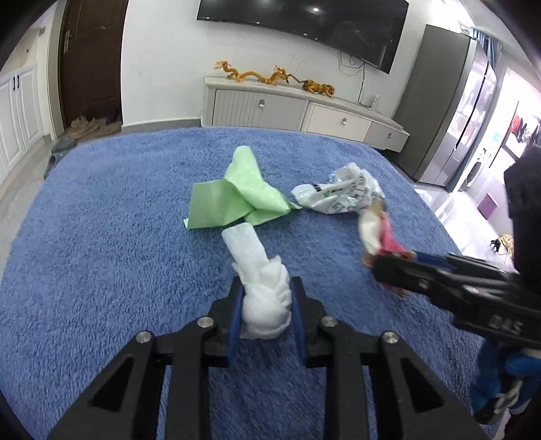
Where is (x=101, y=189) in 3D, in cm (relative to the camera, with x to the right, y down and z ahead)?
(-17.3, -4.1, 16.2)

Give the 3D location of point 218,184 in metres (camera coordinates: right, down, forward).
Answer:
(-0.032, -0.028, 0.129)

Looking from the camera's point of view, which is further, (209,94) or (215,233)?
(209,94)

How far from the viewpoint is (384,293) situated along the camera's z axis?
0.149m

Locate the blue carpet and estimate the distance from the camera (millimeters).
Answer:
(101, 237), 130 millimeters

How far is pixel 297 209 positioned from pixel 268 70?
4.596 feet

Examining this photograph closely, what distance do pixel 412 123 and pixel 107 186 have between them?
89.41 inches

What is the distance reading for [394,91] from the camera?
1.429 m

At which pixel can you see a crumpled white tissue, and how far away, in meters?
[264,291], 0.099 meters

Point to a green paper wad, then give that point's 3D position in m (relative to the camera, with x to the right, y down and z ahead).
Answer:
(233, 200), at (-0.024, -0.020, 0.144)

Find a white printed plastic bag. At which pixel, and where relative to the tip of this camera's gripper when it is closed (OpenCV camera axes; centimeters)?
(338, 198), offset (6.5, -6.2, 5.2)

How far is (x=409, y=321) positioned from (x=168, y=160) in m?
0.291

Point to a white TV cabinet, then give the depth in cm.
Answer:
[304,112], 118.1 cm

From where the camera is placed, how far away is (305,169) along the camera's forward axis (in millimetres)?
247

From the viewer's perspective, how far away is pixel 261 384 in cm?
9.3

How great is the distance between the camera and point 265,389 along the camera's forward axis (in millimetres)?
91

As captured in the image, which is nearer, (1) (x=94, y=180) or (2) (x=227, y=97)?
(1) (x=94, y=180)

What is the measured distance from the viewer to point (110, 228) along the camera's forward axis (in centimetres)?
13.7

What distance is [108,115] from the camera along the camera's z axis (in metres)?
1.291

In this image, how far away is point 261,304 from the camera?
9.5 centimetres

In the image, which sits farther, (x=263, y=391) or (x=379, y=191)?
(x=379, y=191)

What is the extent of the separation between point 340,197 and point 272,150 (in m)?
0.126
